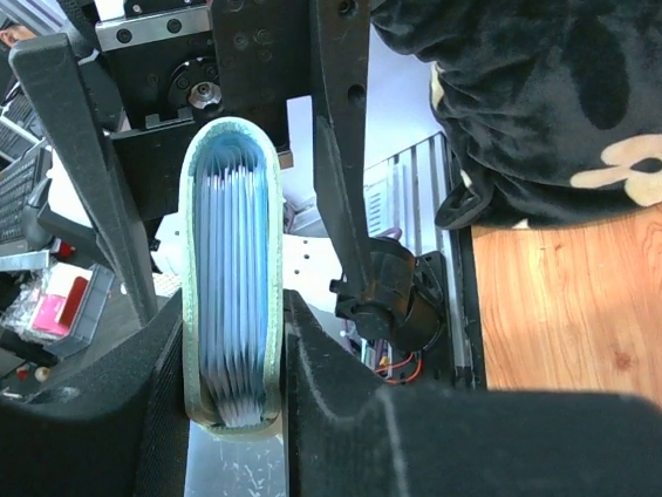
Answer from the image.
<question>If I'm looking through this camera, how far away is pixel (67, 107)? (in centimeters)</question>
<answer>Approx. 16.9 cm</answer>
<question>From the camera's point of view, which is nearer: pixel (513, 216) or pixel (294, 328)?</question>
<answer>Pixel (294, 328)</answer>
<question>Please determine how far apart pixel (513, 216) and pixel (541, 25) are. (in centimeters)</question>
<answer>Approx. 24.1 cm</answer>
<question>I want to know how far pixel (490, 14) is from the camera. (in centimeters)</question>
<answer>Approx. 38.2 cm</answer>
<question>Depth reading at pixel (210, 458)? (in centimeters)</question>
<answer>Approx. 70.3 cm</answer>
<question>Say which is nearer to the lens: pixel (541, 25) or pixel (443, 299).</question>
<answer>Pixel (541, 25)</answer>
